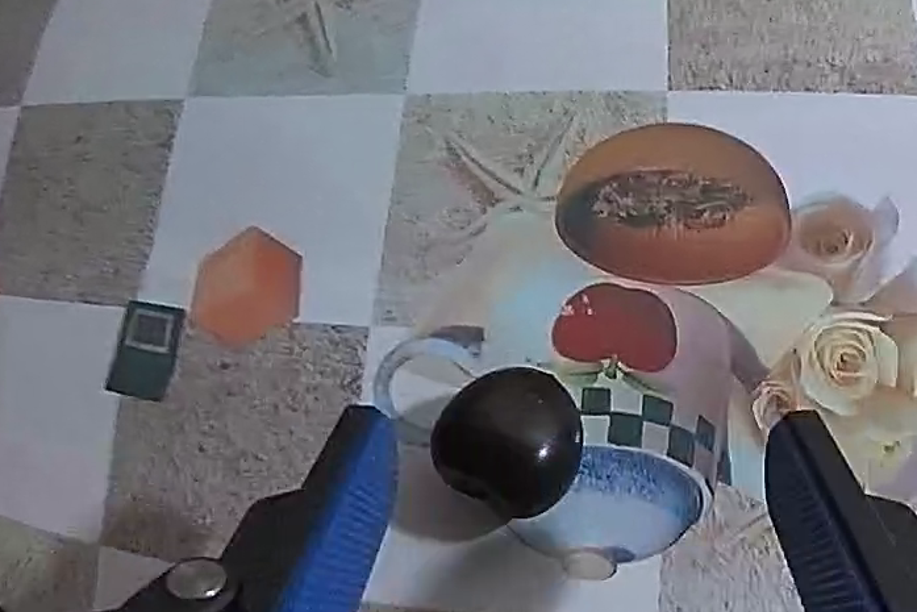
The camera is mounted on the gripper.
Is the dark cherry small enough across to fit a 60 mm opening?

yes

